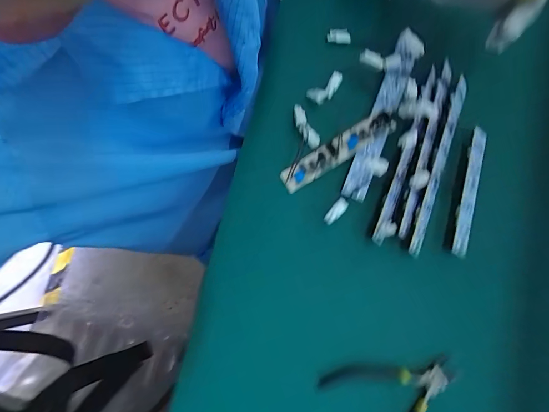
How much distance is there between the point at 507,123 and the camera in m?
0.440

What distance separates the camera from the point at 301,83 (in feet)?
1.257

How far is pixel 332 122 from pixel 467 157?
14.7 centimetres

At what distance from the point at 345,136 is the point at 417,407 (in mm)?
274

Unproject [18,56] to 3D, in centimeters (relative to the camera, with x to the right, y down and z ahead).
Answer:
(-12.9, -7.5, 15.9)

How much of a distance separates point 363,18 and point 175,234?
365mm

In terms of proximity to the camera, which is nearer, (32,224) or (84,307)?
(32,224)

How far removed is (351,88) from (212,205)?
233mm

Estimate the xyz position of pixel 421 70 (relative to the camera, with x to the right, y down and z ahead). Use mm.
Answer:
(160, -147, 345)

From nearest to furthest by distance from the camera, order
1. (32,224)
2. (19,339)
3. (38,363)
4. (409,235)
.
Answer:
(32,224) → (409,235) → (19,339) → (38,363)

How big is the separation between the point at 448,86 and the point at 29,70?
0.378 meters

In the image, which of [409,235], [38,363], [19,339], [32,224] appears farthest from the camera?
[38,363]

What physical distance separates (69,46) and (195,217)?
0.295 meters

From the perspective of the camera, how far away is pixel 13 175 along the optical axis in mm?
197

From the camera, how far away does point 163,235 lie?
0.438m

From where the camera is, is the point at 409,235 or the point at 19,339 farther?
the point at 19,339

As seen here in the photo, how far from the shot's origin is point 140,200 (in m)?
0.330

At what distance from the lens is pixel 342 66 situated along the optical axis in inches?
14.22

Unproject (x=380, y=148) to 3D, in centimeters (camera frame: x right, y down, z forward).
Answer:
(11.4, -6.2, 34.0)

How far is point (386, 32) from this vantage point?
36.6 centimetres

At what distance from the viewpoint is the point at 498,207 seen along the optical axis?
0.478 metres

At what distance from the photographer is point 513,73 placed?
1.351 feet

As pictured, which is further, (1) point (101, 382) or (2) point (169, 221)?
(2) point (169, 221)
